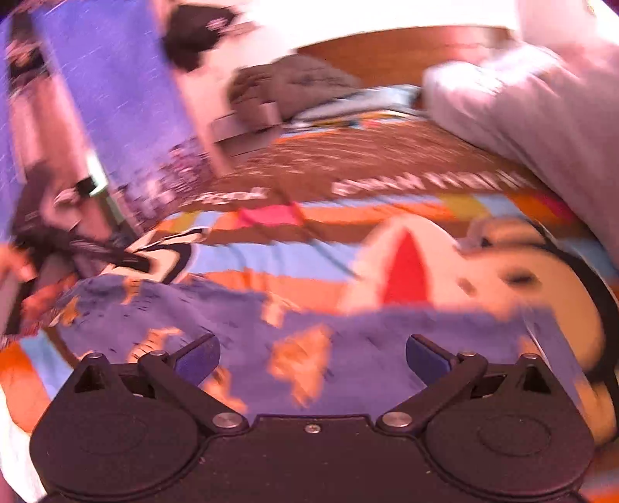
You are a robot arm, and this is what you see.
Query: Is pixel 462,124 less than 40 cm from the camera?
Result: no
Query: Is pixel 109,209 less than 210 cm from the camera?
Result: yes
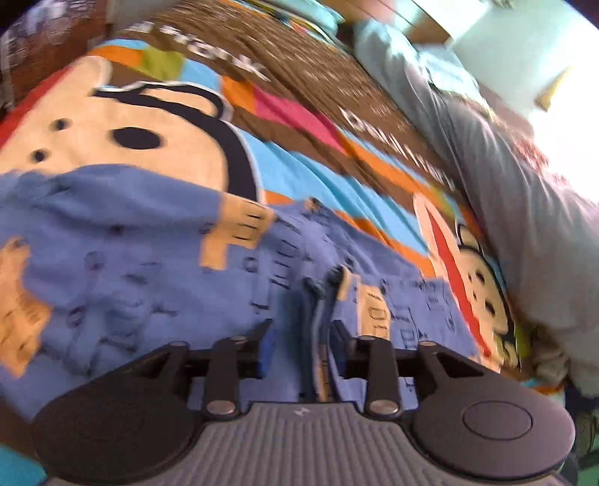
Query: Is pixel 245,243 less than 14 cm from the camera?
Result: no
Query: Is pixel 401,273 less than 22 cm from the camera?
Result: no
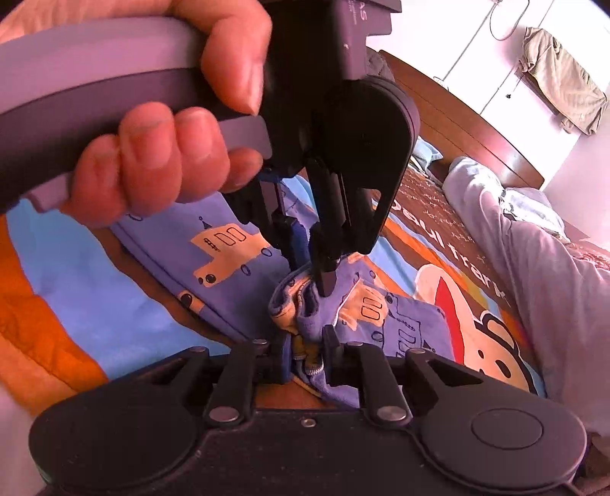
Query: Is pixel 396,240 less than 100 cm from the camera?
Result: yes
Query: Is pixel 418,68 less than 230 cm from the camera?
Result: yes
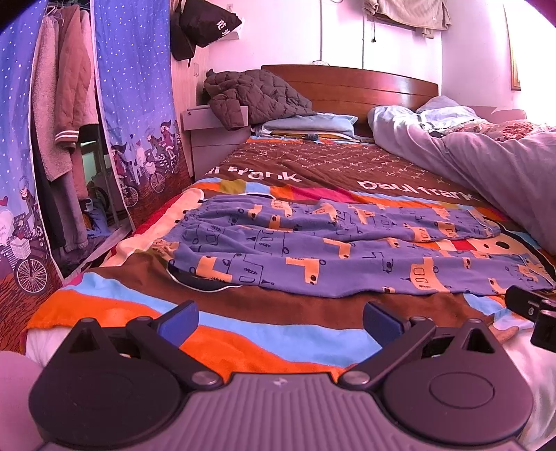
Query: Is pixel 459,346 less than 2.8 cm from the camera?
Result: no
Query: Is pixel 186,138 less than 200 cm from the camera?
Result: yes
